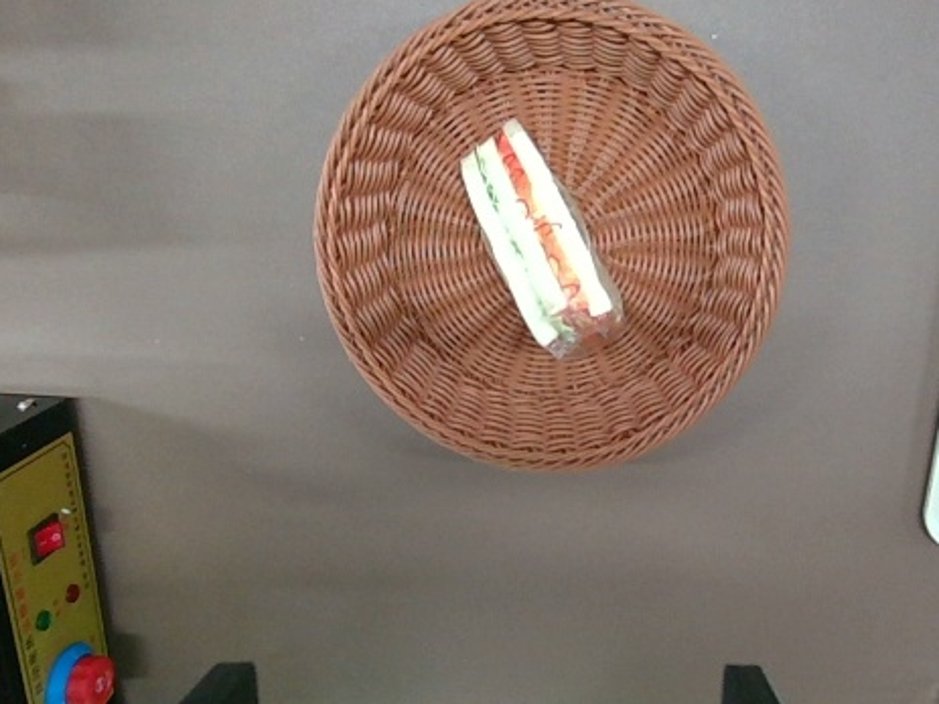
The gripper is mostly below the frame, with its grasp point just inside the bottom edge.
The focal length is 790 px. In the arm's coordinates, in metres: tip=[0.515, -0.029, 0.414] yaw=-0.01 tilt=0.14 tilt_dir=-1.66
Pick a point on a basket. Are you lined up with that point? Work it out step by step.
Basket: pixel (641, 120)
Going straight down, the gripper lands at: (540, 322)
Error right in the picture ≈ 0.067 m
Error up in the picture ≈ 0.132 m
Picture right, in the arm's axes = (cos(yaw), sin(yaw)) = (cos(-0.01), sin(-0.01)) = (1.000, -0.010)
Picture up, in the arm's axes = (-sin(yaw), cos(yaw)) = (0.010, 1.000)
Move = error right × picture right + error up × picture up = 0.067 × (1.000, -0.010) + 0.132 × (0.010, 1.000) = (0.068, 0.131) m
New position = tip + move = (0.515, -0.029) + (0.068, 0.131) = (0.583, 0.102) m
Length of the move = √(0.068² + 0.131²) = 0.148 m
Lined up (within 0.02 m)? 0.148 ≥ 0.02, so no
